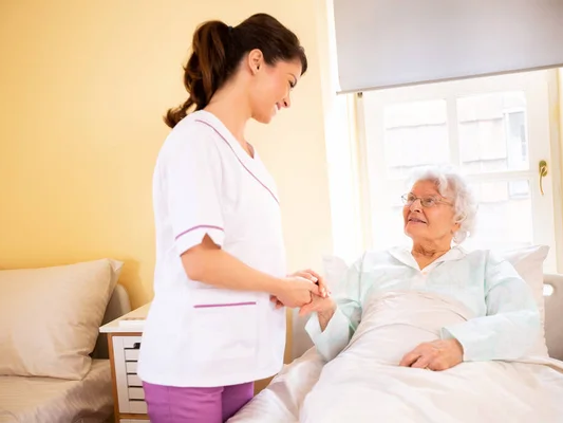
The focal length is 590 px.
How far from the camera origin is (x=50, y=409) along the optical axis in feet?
6.55

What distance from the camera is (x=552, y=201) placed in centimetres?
241

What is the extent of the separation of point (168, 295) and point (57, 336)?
1.22 metres

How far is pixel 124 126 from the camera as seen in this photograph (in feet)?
8.39

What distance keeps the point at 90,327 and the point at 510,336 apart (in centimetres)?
159

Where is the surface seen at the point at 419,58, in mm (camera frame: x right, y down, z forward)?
(538, -593, 2286)

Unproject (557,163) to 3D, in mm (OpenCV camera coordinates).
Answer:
(1126, -196, 2395)

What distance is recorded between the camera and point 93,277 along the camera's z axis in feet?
7.85

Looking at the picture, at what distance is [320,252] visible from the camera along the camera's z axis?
2.34 meters

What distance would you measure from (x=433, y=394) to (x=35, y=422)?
1.32 m

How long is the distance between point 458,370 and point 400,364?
151 mm

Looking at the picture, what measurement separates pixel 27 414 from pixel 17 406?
0.21 feet

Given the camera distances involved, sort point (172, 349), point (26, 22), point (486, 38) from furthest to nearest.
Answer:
1. point (26, 22)
2. point (486, 38)
3. point (172, 349)

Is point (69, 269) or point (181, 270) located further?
point (69, 269)

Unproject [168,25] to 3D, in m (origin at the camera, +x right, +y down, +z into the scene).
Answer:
(-0.47, -0.78, 2.48)

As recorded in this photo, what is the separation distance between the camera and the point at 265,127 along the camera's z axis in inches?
93.3

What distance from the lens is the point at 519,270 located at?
6.39ft

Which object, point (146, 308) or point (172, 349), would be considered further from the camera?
point (146, 308)

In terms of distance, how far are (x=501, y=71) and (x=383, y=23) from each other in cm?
48

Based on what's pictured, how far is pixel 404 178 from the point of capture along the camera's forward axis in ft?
8.53

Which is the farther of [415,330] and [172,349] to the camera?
[415,330]

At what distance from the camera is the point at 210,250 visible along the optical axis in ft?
3.82

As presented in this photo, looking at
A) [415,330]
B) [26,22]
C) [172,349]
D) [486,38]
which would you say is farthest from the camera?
[26,22]
